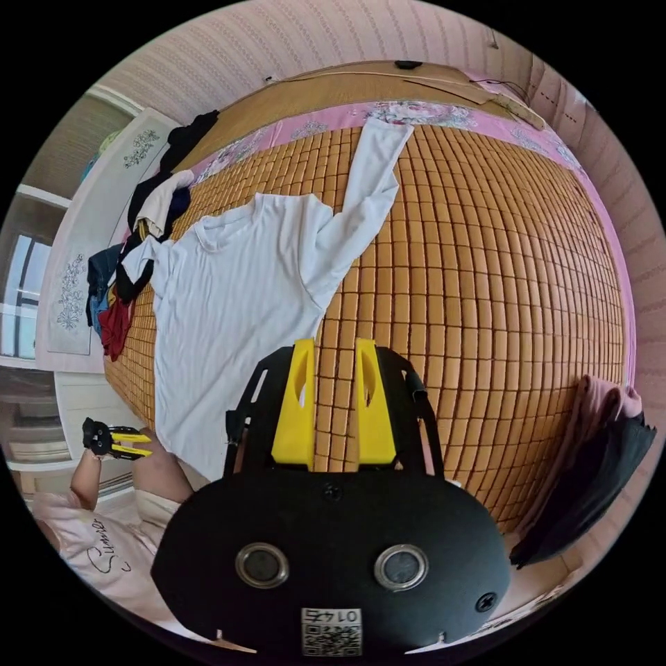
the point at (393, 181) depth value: 26.7 cm.
